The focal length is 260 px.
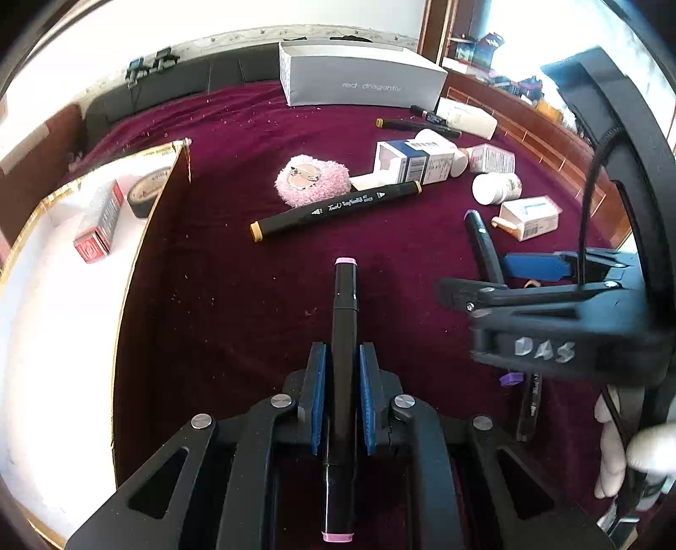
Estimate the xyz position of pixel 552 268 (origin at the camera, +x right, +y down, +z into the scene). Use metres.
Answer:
(0.150, -0.013, 0.136)

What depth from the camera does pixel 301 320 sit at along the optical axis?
0.144 meters

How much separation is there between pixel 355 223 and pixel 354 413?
140 millimetres

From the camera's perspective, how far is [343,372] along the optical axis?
0.109 metres

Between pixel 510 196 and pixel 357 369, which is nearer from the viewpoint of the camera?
pixel 357 369

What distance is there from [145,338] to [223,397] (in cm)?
5.4

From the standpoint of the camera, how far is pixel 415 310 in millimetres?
154

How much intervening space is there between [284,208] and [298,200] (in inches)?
0.67

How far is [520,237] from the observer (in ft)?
0.661

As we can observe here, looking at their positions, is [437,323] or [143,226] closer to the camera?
[437,323]

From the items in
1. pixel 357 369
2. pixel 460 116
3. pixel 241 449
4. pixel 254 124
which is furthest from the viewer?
pixel 460 116

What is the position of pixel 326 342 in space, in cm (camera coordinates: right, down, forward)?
(-0.7, 3.0, 13.8)

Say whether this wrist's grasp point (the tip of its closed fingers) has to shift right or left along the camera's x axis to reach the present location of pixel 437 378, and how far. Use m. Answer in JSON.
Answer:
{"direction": "right", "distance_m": 0.055}

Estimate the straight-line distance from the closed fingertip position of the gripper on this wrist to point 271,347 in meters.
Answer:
0.036

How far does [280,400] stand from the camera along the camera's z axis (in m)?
0.078

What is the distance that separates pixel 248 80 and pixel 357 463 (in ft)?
4.930

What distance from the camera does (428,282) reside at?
16.7cm

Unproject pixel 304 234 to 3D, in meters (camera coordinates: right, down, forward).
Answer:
(-0.024, -0.037, 0.183)

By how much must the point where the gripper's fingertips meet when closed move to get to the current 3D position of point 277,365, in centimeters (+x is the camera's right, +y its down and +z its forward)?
(-3.1, 0.6, -0.3)

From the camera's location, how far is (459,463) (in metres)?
0.062

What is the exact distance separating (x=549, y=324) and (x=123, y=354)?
16.6 cm

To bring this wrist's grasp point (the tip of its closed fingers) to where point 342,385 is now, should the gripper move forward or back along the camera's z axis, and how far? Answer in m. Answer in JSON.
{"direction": "back", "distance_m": 0.026}

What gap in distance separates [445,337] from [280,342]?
0.314 feet

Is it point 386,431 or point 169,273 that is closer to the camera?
point 386,431

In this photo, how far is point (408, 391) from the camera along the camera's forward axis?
125mm

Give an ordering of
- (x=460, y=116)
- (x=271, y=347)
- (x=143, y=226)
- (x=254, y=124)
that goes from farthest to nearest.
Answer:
(x=460, y=116) → (x=254, y=124) → (x=143, y=226) → (x=271, y=347)

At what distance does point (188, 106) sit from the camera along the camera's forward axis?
386 mm
